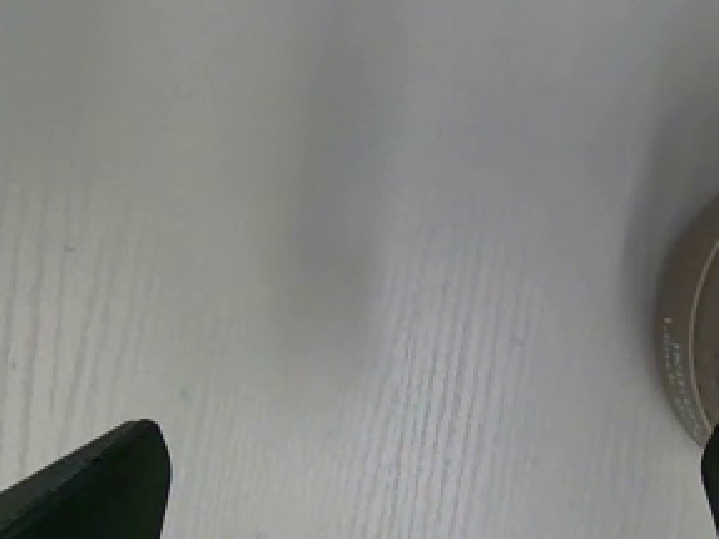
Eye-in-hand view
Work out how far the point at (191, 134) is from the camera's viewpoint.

31.4 cm from the camera.

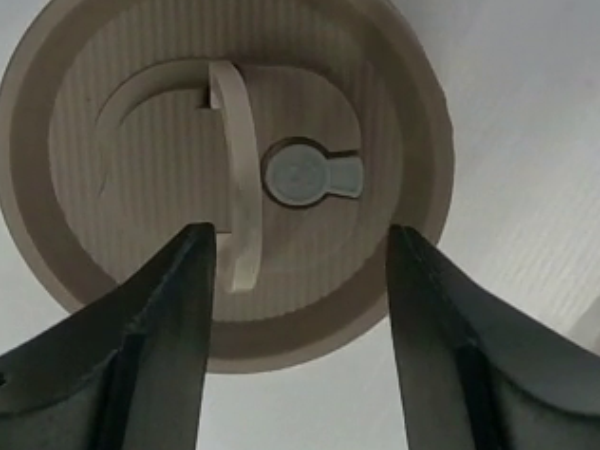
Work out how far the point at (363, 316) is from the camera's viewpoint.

19.7 cm from the camera.

